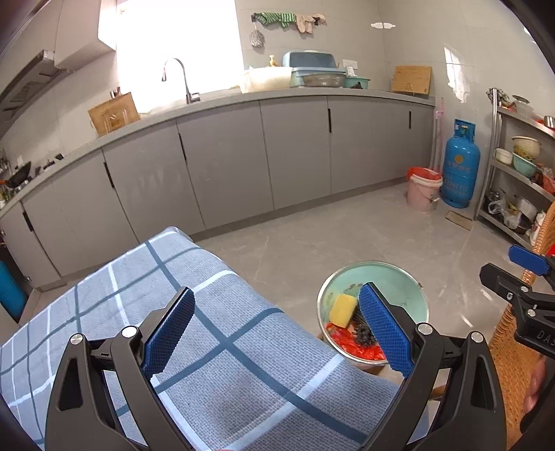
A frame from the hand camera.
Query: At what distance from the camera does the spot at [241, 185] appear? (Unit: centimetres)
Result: I'd say 115.4 centimetres.
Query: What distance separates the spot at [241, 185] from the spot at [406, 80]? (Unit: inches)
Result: Estimated: 73.8 inches.
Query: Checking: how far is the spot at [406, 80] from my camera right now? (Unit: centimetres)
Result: It's about 139.6 centimetres away.
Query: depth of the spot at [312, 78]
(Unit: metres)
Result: It's about 1.041 metres away.
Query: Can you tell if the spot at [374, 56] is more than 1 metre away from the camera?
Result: Yes.
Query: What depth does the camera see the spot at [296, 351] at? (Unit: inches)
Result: It's 8.0 inches away.
